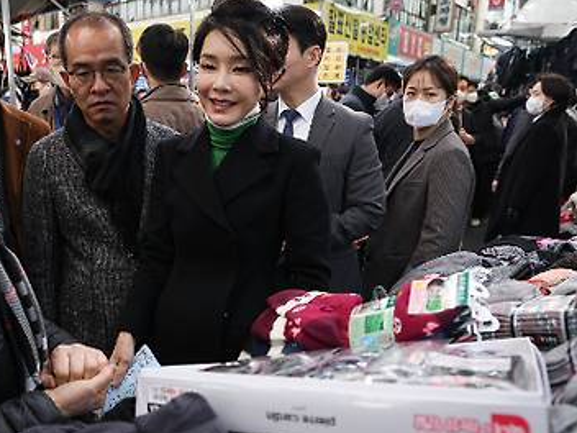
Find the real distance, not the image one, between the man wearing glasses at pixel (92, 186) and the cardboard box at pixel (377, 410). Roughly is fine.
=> 118 cm
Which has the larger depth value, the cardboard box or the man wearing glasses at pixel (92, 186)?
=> The man wearing glasses
